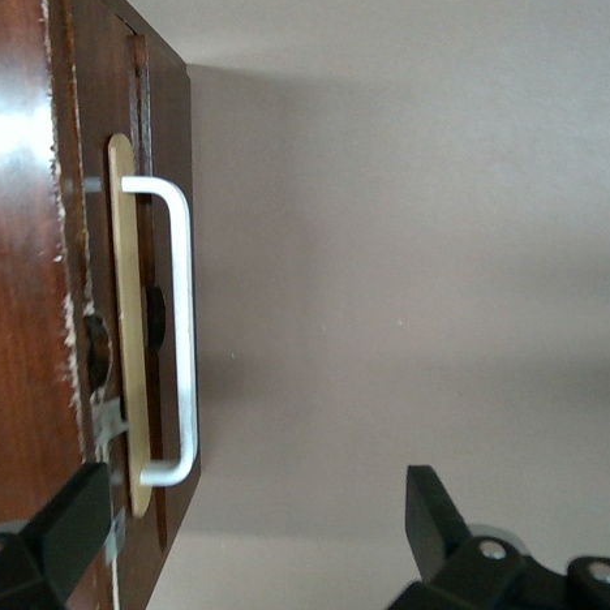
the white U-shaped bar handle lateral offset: 2.4 inches left
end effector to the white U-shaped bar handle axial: 4.4 inches
